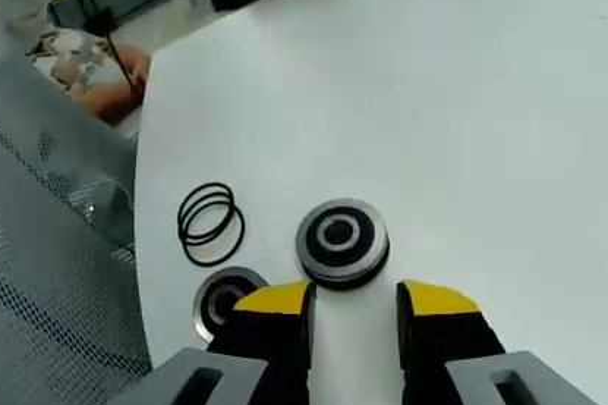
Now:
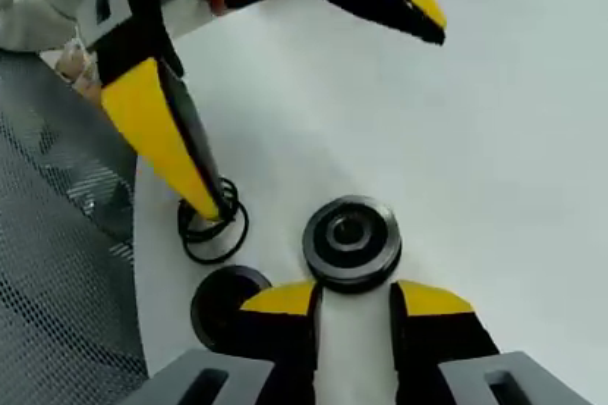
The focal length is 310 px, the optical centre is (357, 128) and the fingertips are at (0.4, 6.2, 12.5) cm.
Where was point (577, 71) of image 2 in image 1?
[566, 69]
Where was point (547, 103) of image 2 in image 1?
[535, 101]
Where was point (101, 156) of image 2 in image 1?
[100, 163]
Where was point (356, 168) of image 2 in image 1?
[347, 169]
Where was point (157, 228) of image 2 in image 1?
[157, 232]
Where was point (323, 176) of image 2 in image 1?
[316, 178]
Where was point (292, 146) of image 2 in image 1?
[285, 147]
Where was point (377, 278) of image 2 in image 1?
[366, 275]
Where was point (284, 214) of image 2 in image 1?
[279, 216]
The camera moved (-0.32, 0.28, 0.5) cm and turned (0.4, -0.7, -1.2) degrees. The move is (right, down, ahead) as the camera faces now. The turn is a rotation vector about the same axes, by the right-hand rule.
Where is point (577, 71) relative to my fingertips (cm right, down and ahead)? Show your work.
In image 1: (566, 69)
Lens distortion: too large to triangulate
Depth by eye ~ 22.1 cm
Right of the camera ~ 19.6 cm
Down from the camera ~ -5.1 cm
Offset = (right, down, depth) - fingertips = (19.6, -5.1, 22.1) - (0.4, 6.2, 12.5) = (19.2, -11.3, 9.6) cm
If I closed now, would that point be between the fingertips? no
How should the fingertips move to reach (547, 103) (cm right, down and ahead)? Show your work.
In image 1: (535, 101)
Lens distortion: too large to triangulate
Depth by eye ~ 19.6 cm
Right of the camera ~ 13.9 cm
Down from the camera ~ -1.9 cm
Offset = (right, down, depth) - fingertips = (13.9, -1.9, 19.6) - (0.4, 6.2, 12.5) = (13.5, -8.1, 7.1) cm
If I closed now, would that point be between the fingertips? no
